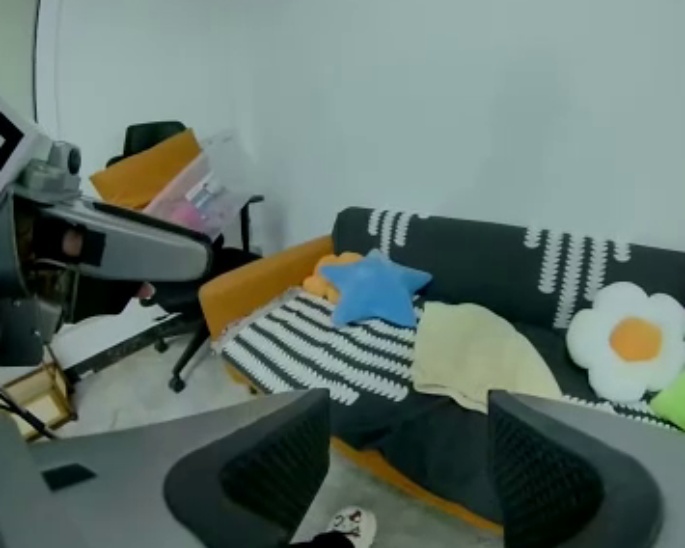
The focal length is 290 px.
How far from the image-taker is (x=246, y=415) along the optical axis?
0.292ft

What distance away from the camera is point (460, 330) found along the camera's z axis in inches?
29.85

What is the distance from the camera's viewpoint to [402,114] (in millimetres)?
942

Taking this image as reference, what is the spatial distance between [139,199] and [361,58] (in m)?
1.126

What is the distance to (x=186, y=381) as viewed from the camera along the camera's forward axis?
1.318 meters

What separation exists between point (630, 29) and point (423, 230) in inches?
35.25

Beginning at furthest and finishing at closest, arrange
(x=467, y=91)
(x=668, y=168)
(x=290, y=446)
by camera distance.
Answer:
1. (x=467, y=91)
2. (x=668, y=168)
3. (x=290, y=446)

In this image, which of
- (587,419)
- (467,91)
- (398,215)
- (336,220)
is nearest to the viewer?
(587,419)

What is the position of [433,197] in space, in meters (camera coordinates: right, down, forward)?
(0.321, -0.275, 0.989)

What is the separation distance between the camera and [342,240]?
1.255 metres

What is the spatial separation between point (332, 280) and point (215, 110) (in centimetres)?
132.6

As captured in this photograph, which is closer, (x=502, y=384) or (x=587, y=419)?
(x=587, y=419)

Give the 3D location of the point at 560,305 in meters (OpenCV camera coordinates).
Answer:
(0.630, 0.107, 0.707)

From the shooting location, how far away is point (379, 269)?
0.927 metres

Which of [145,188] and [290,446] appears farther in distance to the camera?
[145,188]

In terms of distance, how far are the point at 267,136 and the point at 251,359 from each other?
1203 millimetres

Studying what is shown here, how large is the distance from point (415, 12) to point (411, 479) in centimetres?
130.9

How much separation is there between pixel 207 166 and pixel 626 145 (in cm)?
144.3

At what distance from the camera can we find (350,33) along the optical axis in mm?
942

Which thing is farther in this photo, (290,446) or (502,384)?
(502,384)

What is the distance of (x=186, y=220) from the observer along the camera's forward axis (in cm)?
112.5

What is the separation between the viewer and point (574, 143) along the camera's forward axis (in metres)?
0.602

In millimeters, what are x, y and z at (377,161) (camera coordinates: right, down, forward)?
(127, -445, 1096)
